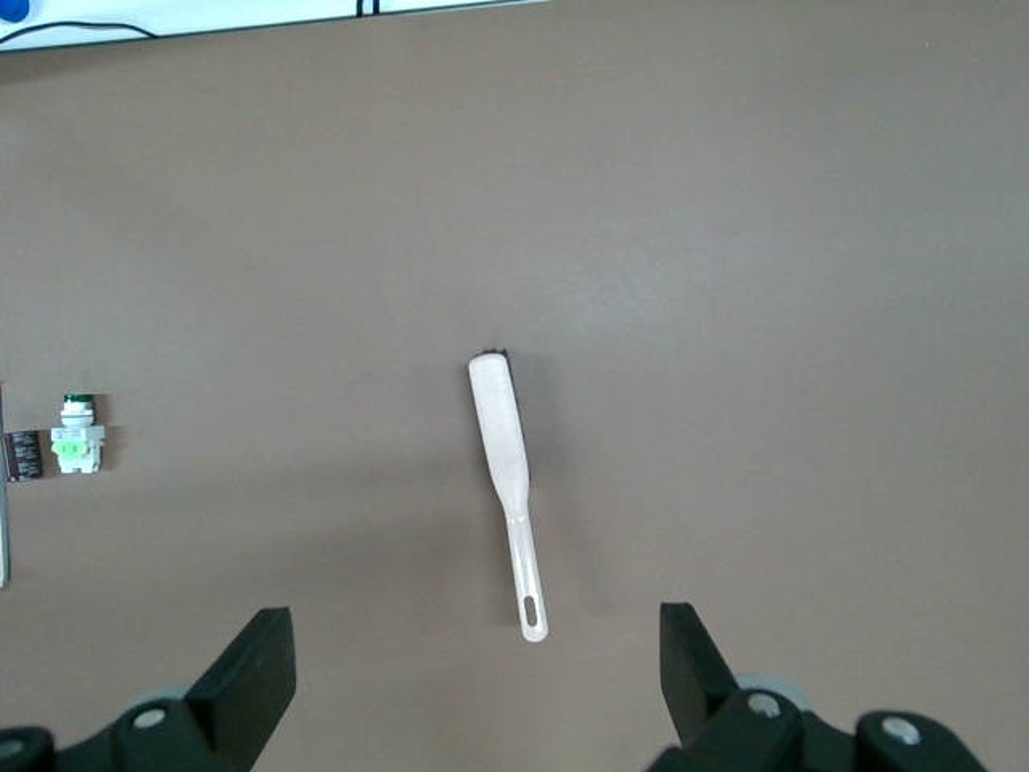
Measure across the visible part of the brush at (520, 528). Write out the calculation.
True span ≈ 28.6 cm
Edge pixels: (485, 352), (543, 641)
Span in pixels = √((543 − 485)² + (641 − 352)²) = 295 px
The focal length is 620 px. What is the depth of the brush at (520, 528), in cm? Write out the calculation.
Depth = focal length × true span ÷ span in pixels = 620 × 28.6 ÷ 295 = 60.1 cm
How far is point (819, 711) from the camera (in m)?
0.656
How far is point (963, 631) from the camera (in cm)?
64.7
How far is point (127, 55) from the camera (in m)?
0.647
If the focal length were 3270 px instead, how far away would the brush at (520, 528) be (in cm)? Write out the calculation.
Depth = focal length × true span ÷ span in pixels = 3270 × 28.6 ÷ 295 = 317.0 cm
